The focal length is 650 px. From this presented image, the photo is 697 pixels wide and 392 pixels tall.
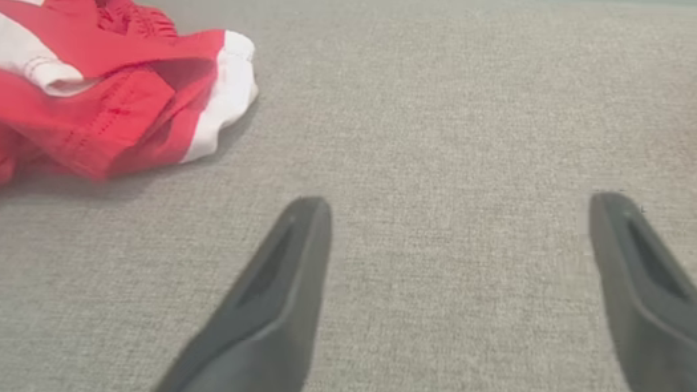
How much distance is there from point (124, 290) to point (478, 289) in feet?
0.396

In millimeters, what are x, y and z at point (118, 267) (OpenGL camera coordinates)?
(-79, -25, -253)

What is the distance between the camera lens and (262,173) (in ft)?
0.930

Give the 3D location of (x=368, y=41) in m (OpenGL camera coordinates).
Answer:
(0.011, 0.088, -0.377)

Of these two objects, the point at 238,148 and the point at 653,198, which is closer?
the point at 653,198

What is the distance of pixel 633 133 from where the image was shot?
28.2cm

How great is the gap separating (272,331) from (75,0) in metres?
0.377

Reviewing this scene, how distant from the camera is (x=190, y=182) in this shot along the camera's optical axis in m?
0.283

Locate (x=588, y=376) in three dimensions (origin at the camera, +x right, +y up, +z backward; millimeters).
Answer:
(73, -56, -199)

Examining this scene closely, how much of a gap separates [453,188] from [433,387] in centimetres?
8.8

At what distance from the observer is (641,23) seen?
1.279ft

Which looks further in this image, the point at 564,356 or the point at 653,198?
the point at 653,198

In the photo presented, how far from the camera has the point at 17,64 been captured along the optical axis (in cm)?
26.9

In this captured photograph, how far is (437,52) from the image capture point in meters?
0.361

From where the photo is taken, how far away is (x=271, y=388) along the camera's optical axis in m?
0.084

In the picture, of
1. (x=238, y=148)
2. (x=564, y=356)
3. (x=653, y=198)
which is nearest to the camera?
(x=564, y=356)

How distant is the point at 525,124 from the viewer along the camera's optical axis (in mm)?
294

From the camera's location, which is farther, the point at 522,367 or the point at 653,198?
the point at 653,198

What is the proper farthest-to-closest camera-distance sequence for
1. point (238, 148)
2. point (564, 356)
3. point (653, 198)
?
point (238, 148) > point (653, 198) > point (564, 356)

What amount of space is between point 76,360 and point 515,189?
0.532 feet

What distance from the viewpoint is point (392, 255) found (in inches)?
9.52

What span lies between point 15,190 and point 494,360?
204mm

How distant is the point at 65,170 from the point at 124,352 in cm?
10.3
